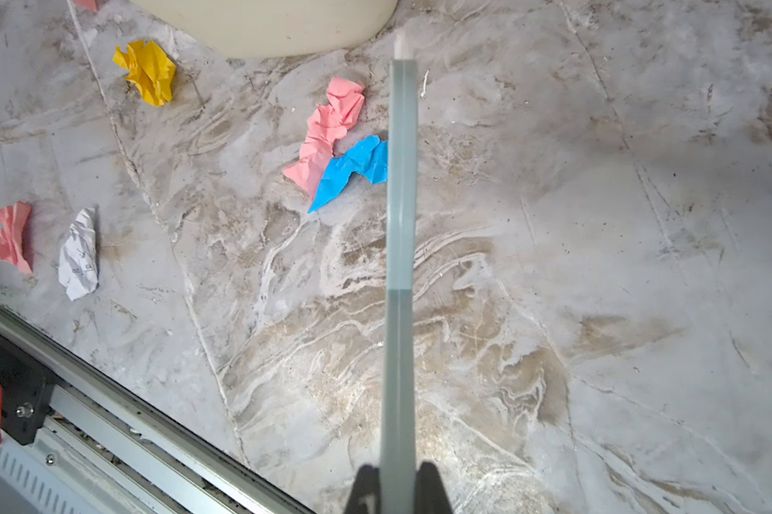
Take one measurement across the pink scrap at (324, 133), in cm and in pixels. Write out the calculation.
Actual size ≈ 8.2 cm
Endpoints: (296, 183), (354, 82)
Apparent size = √((354 − 296)² + (183 − 82)²) = 116 px
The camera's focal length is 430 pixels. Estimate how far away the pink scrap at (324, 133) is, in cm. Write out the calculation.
Distance from the camera = focal length × actual size ÷ apparent size = 430 × 8.2 ÷ 116 = 30.4 cm
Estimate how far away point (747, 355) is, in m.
0.242
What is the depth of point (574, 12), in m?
0.285
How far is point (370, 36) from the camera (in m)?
0.324
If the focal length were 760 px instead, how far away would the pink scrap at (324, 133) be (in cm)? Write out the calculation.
Distance from the camera = focal length × actual size ÷ apparent size = 760 × 8.2 ÷ 116 = 53.7 cm
